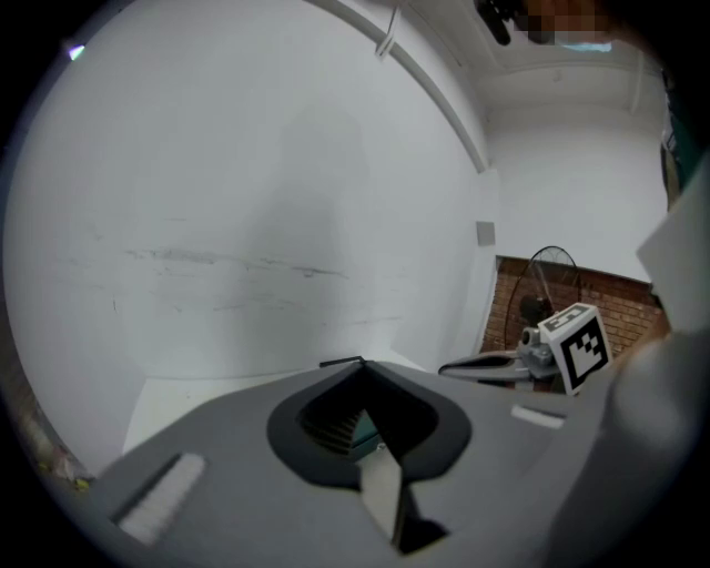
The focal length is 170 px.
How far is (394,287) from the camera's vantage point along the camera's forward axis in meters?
0.62

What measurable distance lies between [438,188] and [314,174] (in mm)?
636

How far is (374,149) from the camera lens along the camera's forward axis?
0.45m

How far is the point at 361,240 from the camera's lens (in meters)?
0.49

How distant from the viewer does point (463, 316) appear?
123.9 centimetres

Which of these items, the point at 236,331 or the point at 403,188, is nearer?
the point at 236,331

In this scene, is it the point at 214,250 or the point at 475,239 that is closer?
the point at 214,250

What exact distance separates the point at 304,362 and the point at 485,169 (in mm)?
1769

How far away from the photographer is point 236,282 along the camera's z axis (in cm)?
31.2

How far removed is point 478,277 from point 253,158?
4.986 ft

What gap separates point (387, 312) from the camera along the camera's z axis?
61.9cm

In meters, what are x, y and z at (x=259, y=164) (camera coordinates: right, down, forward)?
(-0.209, -0.256, 0.286)

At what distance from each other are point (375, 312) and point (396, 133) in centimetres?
66.7

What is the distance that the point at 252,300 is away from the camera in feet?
1.11

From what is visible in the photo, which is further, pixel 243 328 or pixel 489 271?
pixel 489 271

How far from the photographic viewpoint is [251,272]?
0.33 m

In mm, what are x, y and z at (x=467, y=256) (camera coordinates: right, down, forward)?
(799, -191, 1066)

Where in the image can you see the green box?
[358, 427]
